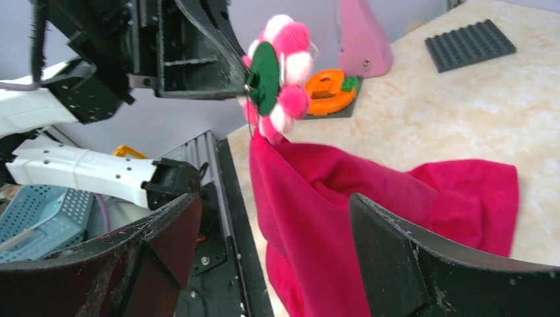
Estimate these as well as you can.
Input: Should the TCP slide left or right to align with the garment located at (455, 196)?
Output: From what I can see, right.
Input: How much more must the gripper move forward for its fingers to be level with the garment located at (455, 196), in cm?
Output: 11.5 cm from the fingertips.
